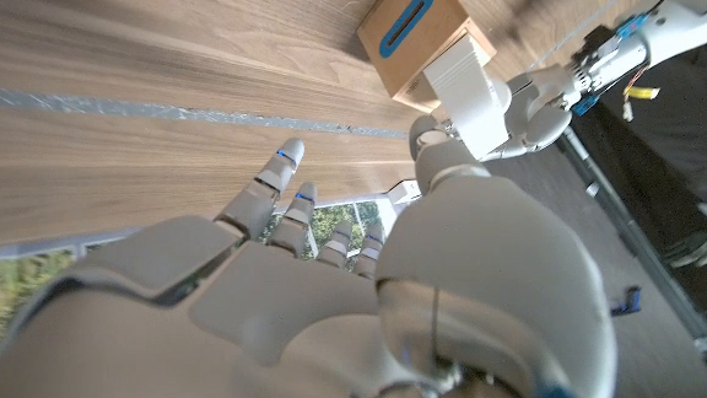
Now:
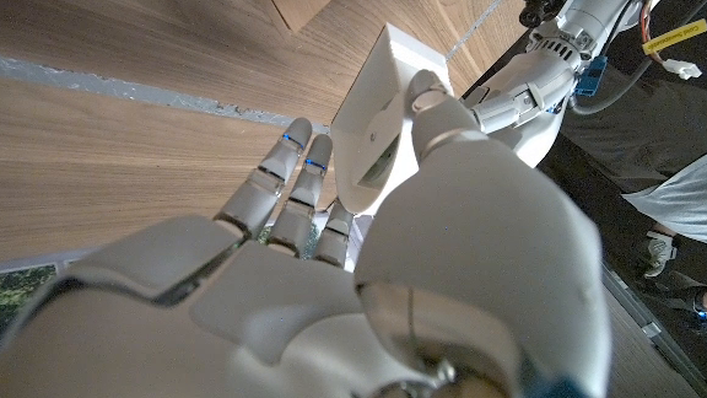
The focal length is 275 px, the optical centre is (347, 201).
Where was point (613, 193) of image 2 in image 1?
[686, 201]
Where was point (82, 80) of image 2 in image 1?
[272, 120]
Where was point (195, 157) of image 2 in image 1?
[313, 158]
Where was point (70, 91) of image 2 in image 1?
[264, 127]
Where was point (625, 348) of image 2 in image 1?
[670, 356]
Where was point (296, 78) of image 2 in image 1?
[395, 103]
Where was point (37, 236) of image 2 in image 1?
[214, 206]
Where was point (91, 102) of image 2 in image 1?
[272, 131]
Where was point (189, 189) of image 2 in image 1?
[301, 178]
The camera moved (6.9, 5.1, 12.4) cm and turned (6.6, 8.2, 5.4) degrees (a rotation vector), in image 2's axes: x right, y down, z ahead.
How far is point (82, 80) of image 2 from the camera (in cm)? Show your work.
Match in image 1: (272, 120)
Lens distortion: small, but non-square pixels can throw off triangulation
Estimated depth ≈ 24.0 cm
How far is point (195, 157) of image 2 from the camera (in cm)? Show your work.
Match in image 1: (313, 158)
Lens distortion: small
Corrected for the turn = (313, 158) rotated by (-6.6, -8.2, -5.4) degrees = (270, 195)
Parallax in x = 270 - 195 = 75 px
Pixels from centre = 270 - 347 = -77 px
Depth = (focal length * move right - pixels from centre * move ahead) / parallax = (275 * 6.9 - (-77) * 12.4) / 75 = (1897.5 - (-954.8)) / 75 = 2852.3 / 75 = 38.0 cm
